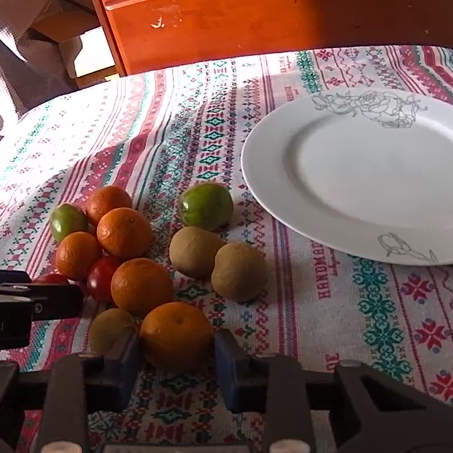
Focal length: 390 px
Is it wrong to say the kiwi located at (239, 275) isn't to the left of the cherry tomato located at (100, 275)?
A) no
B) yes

A

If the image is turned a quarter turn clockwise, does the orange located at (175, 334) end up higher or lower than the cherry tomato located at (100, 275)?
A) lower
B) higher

A

